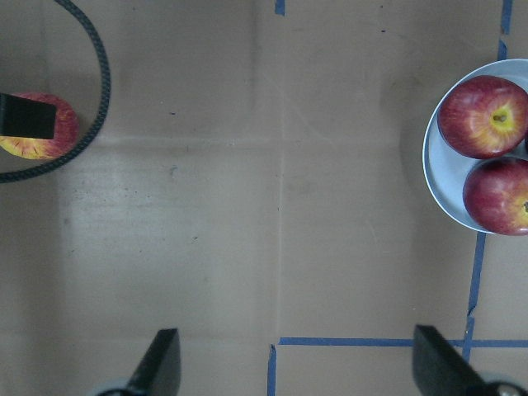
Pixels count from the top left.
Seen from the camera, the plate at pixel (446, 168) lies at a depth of 0.407 m.
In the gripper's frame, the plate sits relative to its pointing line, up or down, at 0.064 m up.
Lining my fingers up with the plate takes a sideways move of 0.178 m right.
